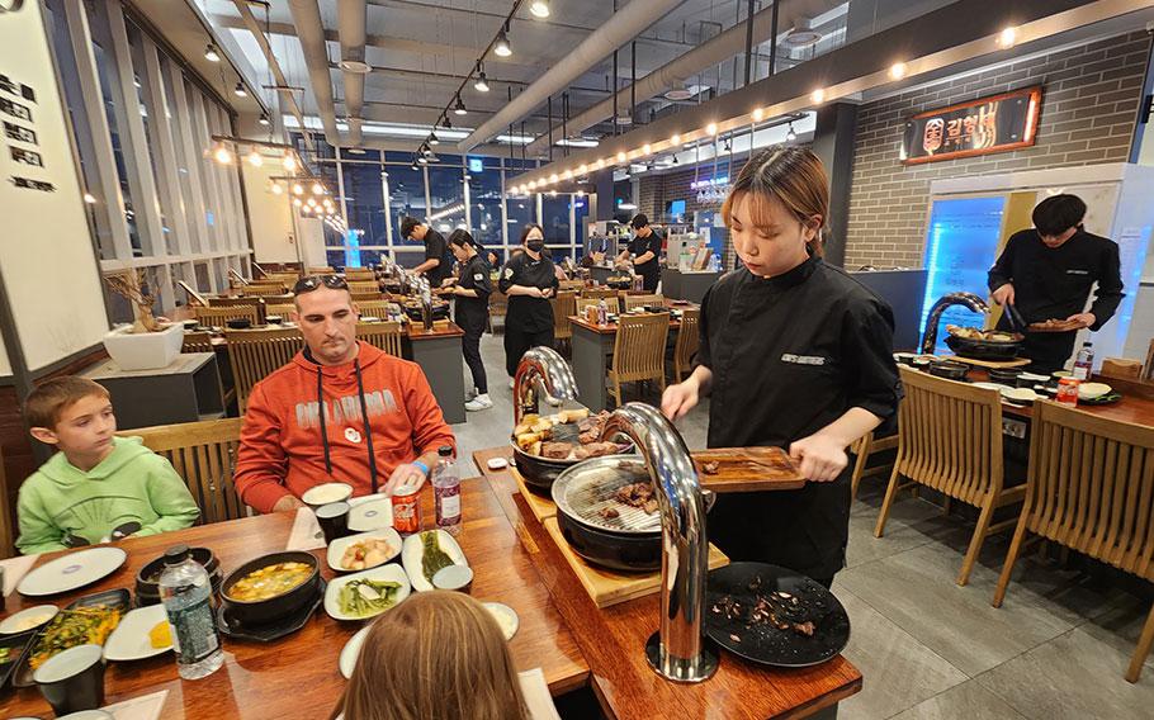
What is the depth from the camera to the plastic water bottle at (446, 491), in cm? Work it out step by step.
Edges: (444, 446), (453, 535)
Actual size parallel to the image plane ≈ 22.3 cm
Size in pixels = √((453 − 444)² + (535 − 446)²) = 89 px
Focal length ≈ 530 px
Depth = focal length × actual size / size in pixels = 530 × 22.3 / 89 = 132.8 cm
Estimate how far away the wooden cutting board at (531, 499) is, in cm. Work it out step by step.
Edges: (511, 465), (546, 520)
Actual size parallel to the image plane ≈ 15.7 cm
Size in pixels = √((546 − 511)² + (520 − 465)²) = 65 px
Depth = focal length × actual size / size in pixels = 530 × 15.7 / 65 = 128.0 cm
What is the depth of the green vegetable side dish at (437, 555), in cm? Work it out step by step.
Edges: (422, 534), (441, 569)
Actual size parallel to the image plane ≈ 9.3 cm
Size in pixels = √((441 − 422)² + (569 − 534)²) = 40 px
Depth = focal length × actual size / size in pixels = 530 × 9.3 / 40 = 123.2 cm
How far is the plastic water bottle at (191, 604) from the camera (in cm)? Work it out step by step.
Edges: (175, 547), (206, 676)
Actual size parallel to the image plane ≈ 23.2 cm
Size in pixels = √((206 − 175)² + (676 − 547)²) = 133 px
Depth = focal length × actual size / size in pixels = 530 × 23.2 / 133 = 92.5 cm
